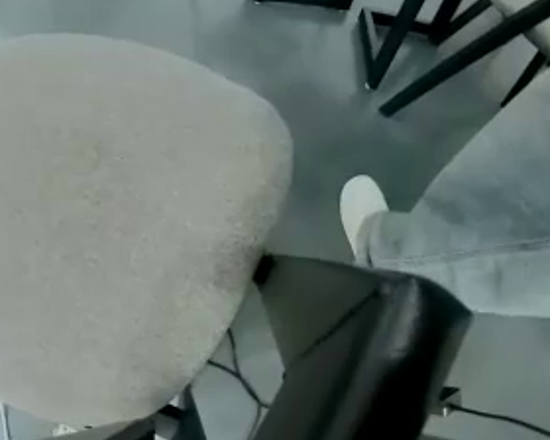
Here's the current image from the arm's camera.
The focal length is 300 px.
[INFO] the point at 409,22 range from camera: 0.641 meters
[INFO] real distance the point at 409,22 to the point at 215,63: 0.507 meters
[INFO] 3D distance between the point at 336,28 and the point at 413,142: 0.440 meters
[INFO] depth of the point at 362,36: 0.899 meters
